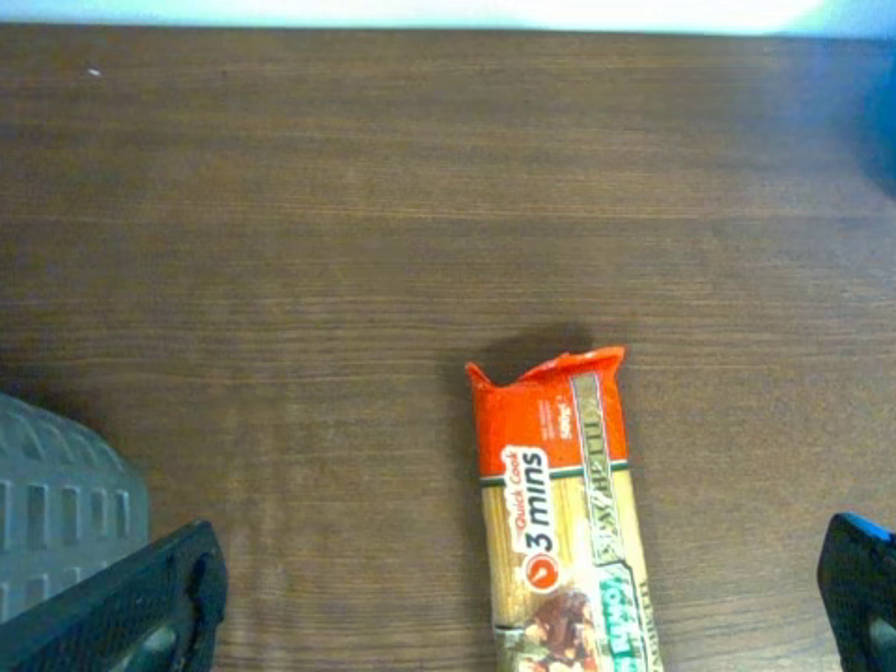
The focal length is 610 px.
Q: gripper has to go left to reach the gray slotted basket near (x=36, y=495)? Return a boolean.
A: True
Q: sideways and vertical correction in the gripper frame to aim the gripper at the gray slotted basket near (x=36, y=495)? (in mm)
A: 189 mm left, 85 mm down.
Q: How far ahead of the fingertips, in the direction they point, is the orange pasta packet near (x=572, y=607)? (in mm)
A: 148 mm.
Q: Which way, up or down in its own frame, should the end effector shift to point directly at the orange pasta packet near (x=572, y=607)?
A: Down.
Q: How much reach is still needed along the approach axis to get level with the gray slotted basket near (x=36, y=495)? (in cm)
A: 11.0 cm.
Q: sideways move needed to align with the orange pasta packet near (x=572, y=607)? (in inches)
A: 0.9 in right.
